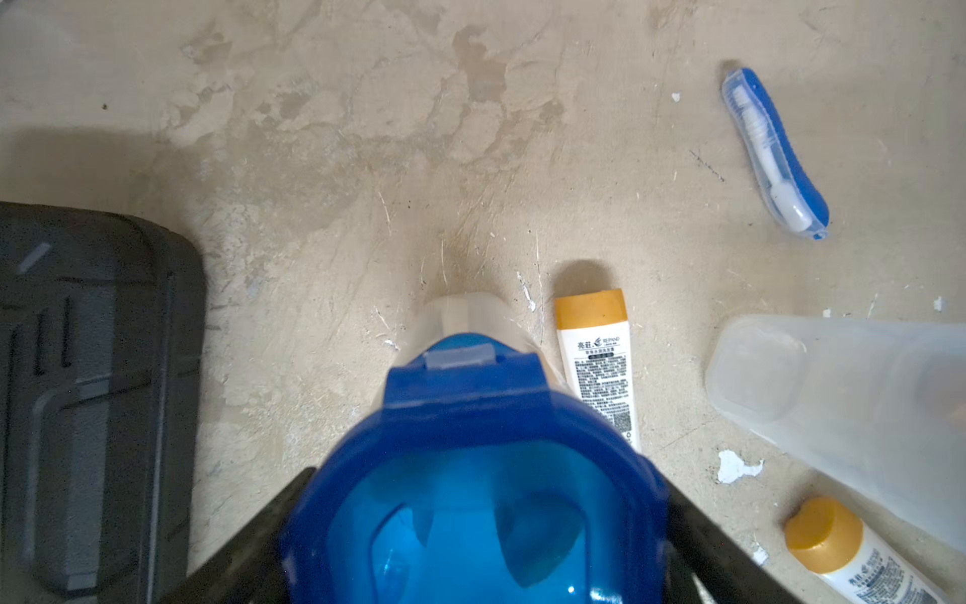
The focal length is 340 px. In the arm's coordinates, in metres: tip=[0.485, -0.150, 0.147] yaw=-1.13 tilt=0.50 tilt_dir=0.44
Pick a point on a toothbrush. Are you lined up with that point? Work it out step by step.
Toothbrush: pixel (783, 192)
Spot straight below the gripper: (480, 386)
Error right in the picture ≈ 0.185 m
Error up in the picture ≈ 0.114 m
Picture right, in the arm's axes = (cos(yaw), sin(yaw)) = (cos(-1.13), sin(-1.13)) = (0.427, -0.904)
Picture up, in the arm's axes = (-sin(yaw), cos(yaw)) = (0.904, 0.427)
Move = error right × picture right + error up × picture up = 0.185 × (0.427, -0.904) + 0.114 × (0.904, 0.427) = (0.182, -0.119) m
New position = tip + move = (0.485, -0.150) + (0.182, -0.119) = (0.667, -0.269) m
Length of the move = √(0.182² + (-0.119)²) = 0.217 m
Lined up (within 0.02 m)? 0.217 ≥ 0.02, so no
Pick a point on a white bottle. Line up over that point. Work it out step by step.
White bottle: pixel (591, 315)
Spot straight below the gripper: (480, 386)
Error right in the picture ≈ 0.065 m
Error up in the picture ≈ 0.044 m
Picture right, in the arm's axes = (cos(yaw), sin(yaw)) = (cos(-1.13), sin(-1.13)) = (0.427, -0.904)
Picture up, in the arm's axes = (-sin(yaw), cos(yaw)) = (0.904, 0.427)
Move = error right × picture right + error up × picture up = 0.065 × (0.427, -0.904) + 0.044 × (0.904, 0.427) = (0.068, -0.040) m
New position = tip + move = (0.485, -0.150) + (0.068, -0.040) = (0.553, -0.190) m
Length of the move = √(0.068² + (-0.040)²) = 0.079 m
Lined up before the move (within 0.02 m)? 0.079 ≥ 0.02, so no
